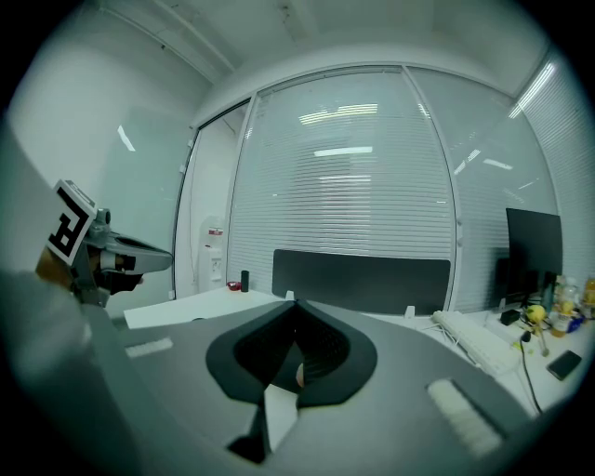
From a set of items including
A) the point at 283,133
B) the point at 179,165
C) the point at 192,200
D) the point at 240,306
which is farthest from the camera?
the point at 192,200

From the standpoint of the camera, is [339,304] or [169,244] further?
[169,244]

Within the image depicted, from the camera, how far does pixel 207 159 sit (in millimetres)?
1763

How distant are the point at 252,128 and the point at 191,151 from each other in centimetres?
102.0

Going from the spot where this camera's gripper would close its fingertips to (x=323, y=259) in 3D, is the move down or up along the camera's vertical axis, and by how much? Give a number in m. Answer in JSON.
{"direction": "down", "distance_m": 0.065}

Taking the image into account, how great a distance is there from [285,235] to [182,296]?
191.2 cm

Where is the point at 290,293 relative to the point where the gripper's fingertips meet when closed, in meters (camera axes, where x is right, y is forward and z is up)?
(-0.023, 0.528, -0.235)

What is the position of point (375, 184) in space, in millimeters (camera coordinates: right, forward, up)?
(353, 570, 216)

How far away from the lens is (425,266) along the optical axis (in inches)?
17.13

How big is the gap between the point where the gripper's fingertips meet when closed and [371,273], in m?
0.524

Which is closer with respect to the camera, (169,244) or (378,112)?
(378,112)

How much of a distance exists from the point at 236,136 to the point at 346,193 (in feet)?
8.393

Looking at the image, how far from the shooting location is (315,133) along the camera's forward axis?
0.700m

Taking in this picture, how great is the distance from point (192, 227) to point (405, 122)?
7.819 ft

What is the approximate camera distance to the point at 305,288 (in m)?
0.615

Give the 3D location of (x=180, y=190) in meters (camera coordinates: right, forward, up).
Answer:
(-1.295, 1.277, 0.473)

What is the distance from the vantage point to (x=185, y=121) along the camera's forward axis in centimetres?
113.7

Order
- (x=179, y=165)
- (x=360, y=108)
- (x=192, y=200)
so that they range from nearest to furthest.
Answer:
1. (x=360, y=108)
2. (x=179, y=165)
3. (x=192, y=200)

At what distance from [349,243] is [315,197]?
0.268m

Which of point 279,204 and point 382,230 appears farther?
point 279,204

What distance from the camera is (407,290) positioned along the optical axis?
1.488 ft

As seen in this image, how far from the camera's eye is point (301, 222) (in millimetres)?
687

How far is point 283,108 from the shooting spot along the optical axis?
2.661 feet

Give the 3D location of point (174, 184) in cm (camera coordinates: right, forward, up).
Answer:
(-133.1, 120.2, 52.1)

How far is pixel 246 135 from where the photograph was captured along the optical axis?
35.76 inches

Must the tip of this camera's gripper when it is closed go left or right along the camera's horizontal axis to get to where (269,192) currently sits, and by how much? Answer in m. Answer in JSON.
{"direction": "left", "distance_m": 0.150}

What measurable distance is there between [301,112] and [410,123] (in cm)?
65.0
